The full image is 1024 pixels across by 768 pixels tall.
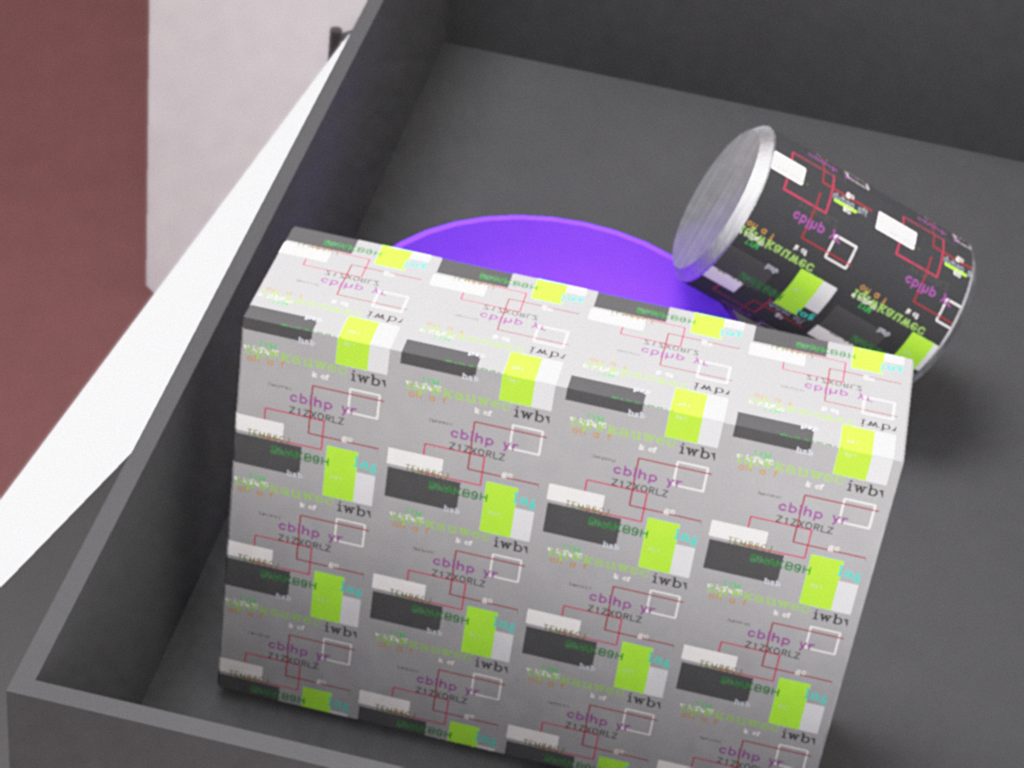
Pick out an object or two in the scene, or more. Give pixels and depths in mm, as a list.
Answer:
- can (822, 253): 952 mm

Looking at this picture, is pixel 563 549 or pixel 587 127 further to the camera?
pixel 587 127

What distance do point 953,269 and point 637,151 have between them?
0.240m

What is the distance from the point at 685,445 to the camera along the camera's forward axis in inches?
29.81

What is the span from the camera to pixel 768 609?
78.8 centimetres

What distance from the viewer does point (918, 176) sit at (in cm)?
117.8

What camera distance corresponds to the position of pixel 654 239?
3.646ft

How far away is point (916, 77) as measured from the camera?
1181 mm

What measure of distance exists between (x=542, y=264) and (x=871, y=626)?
225 millimetres

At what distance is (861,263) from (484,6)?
0.331 meters

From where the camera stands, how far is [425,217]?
3.625 feet

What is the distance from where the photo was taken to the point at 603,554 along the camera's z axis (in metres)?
0.789

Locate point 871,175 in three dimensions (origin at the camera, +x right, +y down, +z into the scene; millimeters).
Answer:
(181, -105, 1174)

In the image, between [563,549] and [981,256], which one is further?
[981,256]

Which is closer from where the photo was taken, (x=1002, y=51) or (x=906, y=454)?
(x=906, y=454)

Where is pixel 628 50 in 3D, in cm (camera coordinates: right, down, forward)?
(6.0, -17.2, 120.6)

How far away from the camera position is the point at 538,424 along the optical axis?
0.764m

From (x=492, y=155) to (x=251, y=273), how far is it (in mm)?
294
